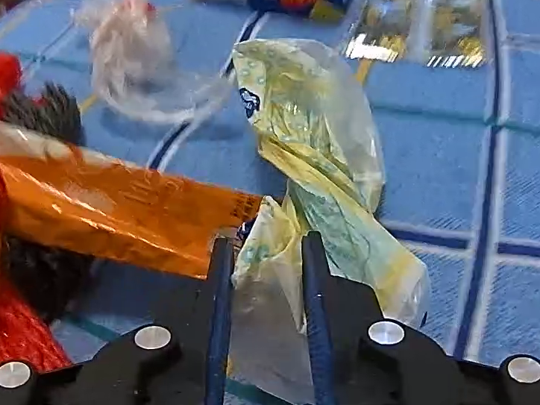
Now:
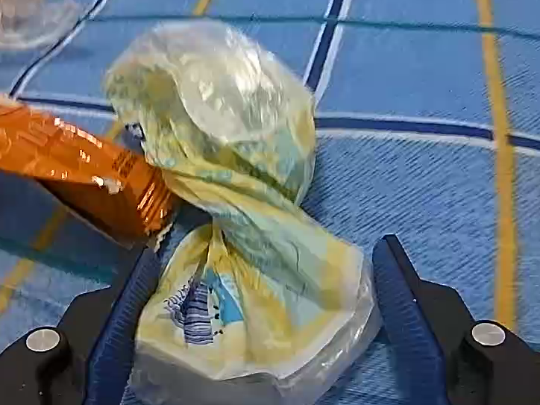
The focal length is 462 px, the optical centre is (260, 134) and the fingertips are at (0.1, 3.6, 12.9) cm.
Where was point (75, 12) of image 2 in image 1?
[221, 86]
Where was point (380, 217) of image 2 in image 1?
out of view
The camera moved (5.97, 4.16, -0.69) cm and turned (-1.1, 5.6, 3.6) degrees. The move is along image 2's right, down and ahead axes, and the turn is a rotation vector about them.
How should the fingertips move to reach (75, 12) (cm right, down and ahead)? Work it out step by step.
Same point in image 1: (221, 86)
Lens distortion: too large to triangulate
Estimated depth ≈ 23.1 cm
Right of the camera ≈ -10.1 cm
Down from the camera ≈ -6.7 cm
From the fingertips = (right, down, depth) - fingertips = (-10.1, -6.7, 23.1) - (0.1, 3.6, 12.9) = (-10.2, -10.3, 10.2) cm
Would the fingertips close on that exact spot? no
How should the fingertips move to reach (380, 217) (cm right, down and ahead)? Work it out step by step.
Same point in image 1: out of view, so can't triangulate
Estimated depth ≈ 14.0 cm
Right of the camera ≈ 3.8 cm
Down from the camera ≈ 2.6 cm
From the fingertips = (right, down, depth) - fingertips = (3.8, 2.6, 14.0) - (0.1, 3.6, 12.9) = (3.7, -1.0, 1.1) cm
Would the fingertips close on that exact spot? maybe
